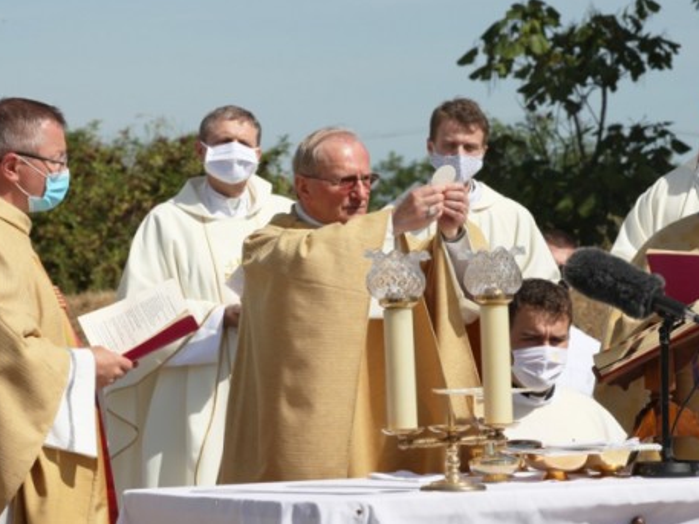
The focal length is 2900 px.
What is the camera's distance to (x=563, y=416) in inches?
373

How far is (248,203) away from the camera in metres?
13.8

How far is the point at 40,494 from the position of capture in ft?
30.8

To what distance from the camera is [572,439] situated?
30.6 ft

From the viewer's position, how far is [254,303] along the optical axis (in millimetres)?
9308

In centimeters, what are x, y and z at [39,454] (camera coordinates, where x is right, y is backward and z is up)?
(-100, -931, -62)

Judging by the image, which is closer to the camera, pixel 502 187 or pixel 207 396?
pixel 207 396

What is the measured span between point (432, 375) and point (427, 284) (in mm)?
351

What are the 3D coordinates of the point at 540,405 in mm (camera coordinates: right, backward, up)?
(622, -9425, -468)

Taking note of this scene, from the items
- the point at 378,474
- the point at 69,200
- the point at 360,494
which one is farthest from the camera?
the point at 69,200

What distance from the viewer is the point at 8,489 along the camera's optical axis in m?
9.17

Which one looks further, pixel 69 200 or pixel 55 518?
pixel 69 200

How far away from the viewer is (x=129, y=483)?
13.5 m

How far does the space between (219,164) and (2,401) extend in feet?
14.2

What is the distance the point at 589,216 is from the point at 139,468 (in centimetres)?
659

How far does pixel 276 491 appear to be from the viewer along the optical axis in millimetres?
7429

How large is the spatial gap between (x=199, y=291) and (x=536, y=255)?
1.58m

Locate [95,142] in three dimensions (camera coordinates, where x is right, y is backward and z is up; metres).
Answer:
(-2.21, -25.21, 1.04)

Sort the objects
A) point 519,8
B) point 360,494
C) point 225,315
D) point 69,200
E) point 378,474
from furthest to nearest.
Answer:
point 69,200, point 519,8, point 225,315, point 378,474, point 360,494

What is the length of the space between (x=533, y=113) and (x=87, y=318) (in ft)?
36.0

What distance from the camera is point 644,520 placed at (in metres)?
7.42

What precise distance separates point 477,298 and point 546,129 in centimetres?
1309

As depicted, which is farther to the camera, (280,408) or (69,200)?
(69,200)
